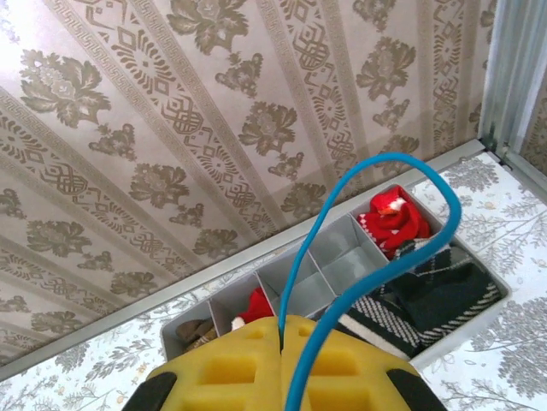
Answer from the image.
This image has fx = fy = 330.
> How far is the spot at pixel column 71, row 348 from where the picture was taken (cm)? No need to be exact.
About 51 cm
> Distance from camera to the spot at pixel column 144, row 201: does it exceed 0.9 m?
Nope
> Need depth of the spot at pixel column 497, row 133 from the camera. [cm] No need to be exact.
About 44 cm
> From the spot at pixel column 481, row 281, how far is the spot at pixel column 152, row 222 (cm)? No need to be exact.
About 36 cm
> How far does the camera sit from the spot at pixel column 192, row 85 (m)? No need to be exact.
About 0.31 m
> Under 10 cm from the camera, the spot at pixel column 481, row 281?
Nope
